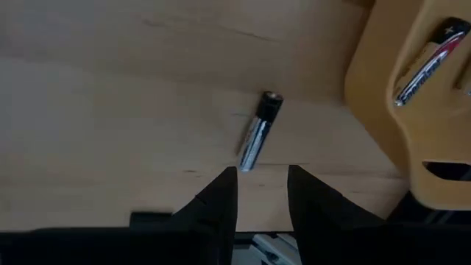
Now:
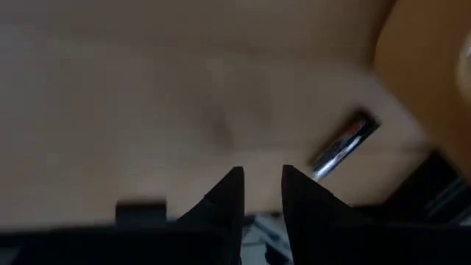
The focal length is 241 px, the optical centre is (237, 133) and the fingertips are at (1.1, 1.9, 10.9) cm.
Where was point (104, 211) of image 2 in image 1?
[116, 221]
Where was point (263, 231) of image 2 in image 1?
[260, 250]
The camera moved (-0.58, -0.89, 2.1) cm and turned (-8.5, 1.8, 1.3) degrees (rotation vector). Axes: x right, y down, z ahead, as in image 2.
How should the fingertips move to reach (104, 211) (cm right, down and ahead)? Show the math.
Match in image 1: (116, 221)
Lens distortion: small
With the camera's turn undone = (116, 221) rotated by (8.5, -1.8, -1.3) degrees = (113, 186)
Shift in y = 186 - 211 = -25 px
Pixels from centre = 186 - 133 = 53 px
Depth = (focal length · move down - pixels from centre · move ahead) / shift = (241 · (-0.89) - 53 · 2.1) / (-25) = (-214.49 - 111.3) / (-25) = -325.79 / (-25) = 13.0 cm
Right of the camera = (x - centre x) · depth / focal length = (104 - 237) · 13.0 / 241 = -7.2 cm
Down from the camera = (y - centre y) · depth / focal length = (211 - 133) · 13.0 / 241 = 4.2 cm
Offset = (right, down, depth) - fingertips = (-7.2, 4.2, 13.0) - (1.1, 1.9, 10.9) = (-8.3, 2.3, 2.1) cm
Between the fingers? no
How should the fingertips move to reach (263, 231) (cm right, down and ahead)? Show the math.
Match in image 1: (260, 250)
Lens distortion: small
With the camera's turn undone = (260, 250) rotated by (8.5, -1.8, -1.3) degrees = (253, 208)
Shift in y = 208 - 231 = -23 px
Pixels from centre = 208 - 133 = 75 px
Depth = (focal length · move down - pixels from centre · move ahead) / shift = (241 · (-0.89) - 75 · 2.1) / (-23) = (-214.49 - 157.5) / (-23) = -371.99 / (-23) = 16.2 cm
Right of the camera = (x - centre x) · depth / focal length = (263 - 237) · 16.2 / 241 = 1.7 cm
Down from the camera = (y - centre y) · depth / focal length = (231 - 133) · 16.2 / 241 = 6.6 cm
Offset = (right, down, depth) - fingertips = (1.7, 6.6, 16.2) - (1.1, 1.9, 10.9) = (0.6, 4.7, 5.3) cm
Between the fingers? no
